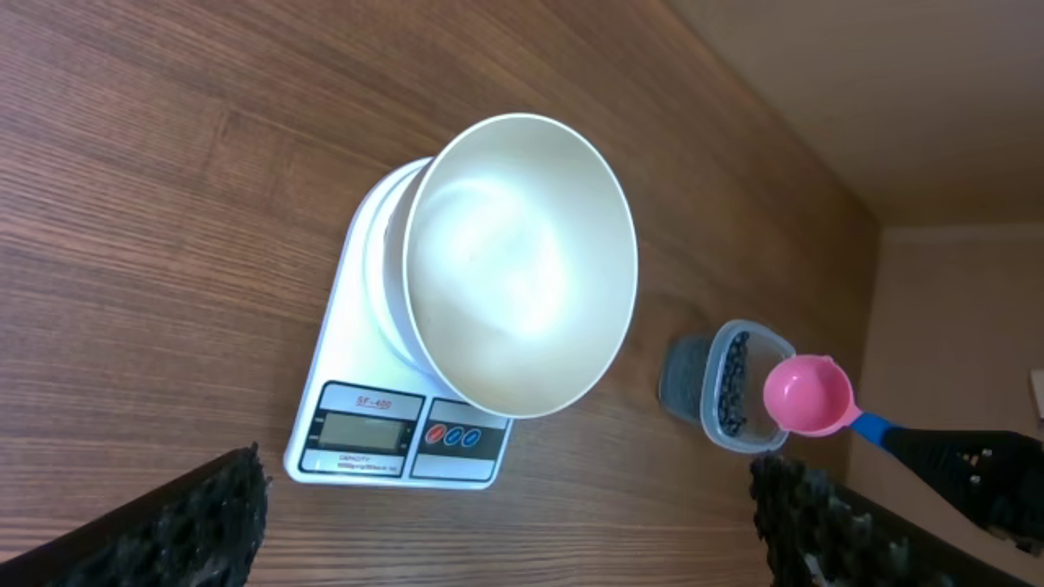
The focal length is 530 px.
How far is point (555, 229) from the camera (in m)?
0.36
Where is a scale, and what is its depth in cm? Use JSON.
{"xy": [389, 432], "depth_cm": 33.1}
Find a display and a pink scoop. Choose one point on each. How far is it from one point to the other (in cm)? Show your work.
Display: pixel (349, 431), depth ≈ 31.6 cm
Pink scoop: pixel (809, 397), depth ≈ 46.9 cm
Difference across the image ≈ 36.0 cm
Depth difference = 46.9 - 31.6 = 15.3 cm
Distance = √(difference across the image² + depth difference²) = √(36.0² + 15.3²) = 39.1 cm
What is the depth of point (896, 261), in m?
0.86
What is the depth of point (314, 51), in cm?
31.5
